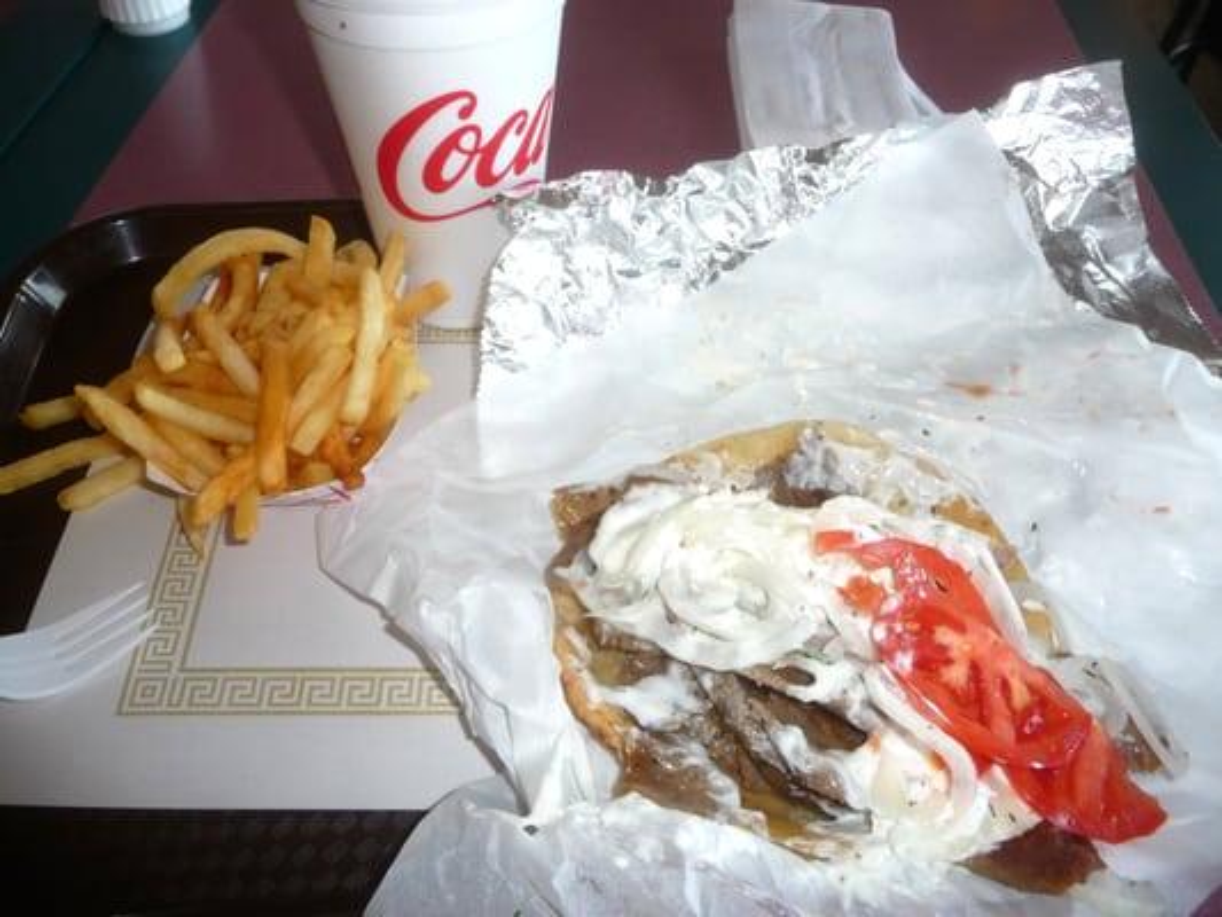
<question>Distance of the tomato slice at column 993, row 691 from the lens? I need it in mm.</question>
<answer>449</answer>
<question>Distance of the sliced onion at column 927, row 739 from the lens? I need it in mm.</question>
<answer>442</answer>
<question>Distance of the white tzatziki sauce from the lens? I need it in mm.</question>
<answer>457</answer>
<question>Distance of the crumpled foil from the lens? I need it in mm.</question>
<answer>545</answer>
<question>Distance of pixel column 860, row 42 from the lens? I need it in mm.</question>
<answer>661</answer>
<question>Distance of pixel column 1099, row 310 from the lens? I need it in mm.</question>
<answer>542</answer>
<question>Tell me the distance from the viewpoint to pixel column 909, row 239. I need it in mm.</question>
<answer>544</answer>
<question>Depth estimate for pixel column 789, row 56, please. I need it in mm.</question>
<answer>658</answer>
